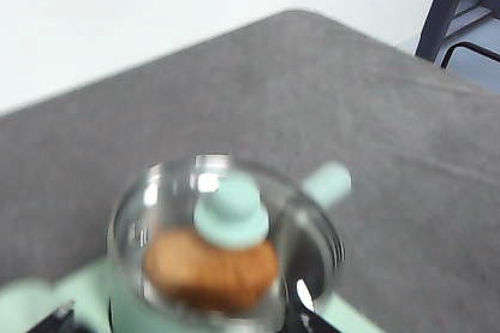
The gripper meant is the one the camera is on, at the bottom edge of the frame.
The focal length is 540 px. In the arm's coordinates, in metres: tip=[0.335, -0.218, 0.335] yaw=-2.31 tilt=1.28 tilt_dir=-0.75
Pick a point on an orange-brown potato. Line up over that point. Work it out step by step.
Orange-brown potato: pixel (210, 271)
Going straight down, the gripper lands: below the image
Offset right in the image ≈ 0.024 m
Offset up in the image ≈ 0.172 m
Image right, in the arm's axes = (cos(yaw), sin(yaw)) = (cos(-2.31), sin(-2.31)) = (-0.674, -0.739)
Image up, in the arm's axes = (-sin(yaw), cos(yaw)) = (0.739, -0.674)
Move = offset right × image right + offset up × image up = 0.024 × (-0.674, -0.739) + 0.172 × (0.739, -0.674) = (0.111, -0.134) m
New position = tip + move = (0.335, -0.218) + (0.111, -0.134) = (0.446, -0.352) m
Distance to move = √(0.111² + (-0.134)²) = 0.174 m
Lined up before moving (within 0.02 m)? 0.174 ≥ 0.02, so no
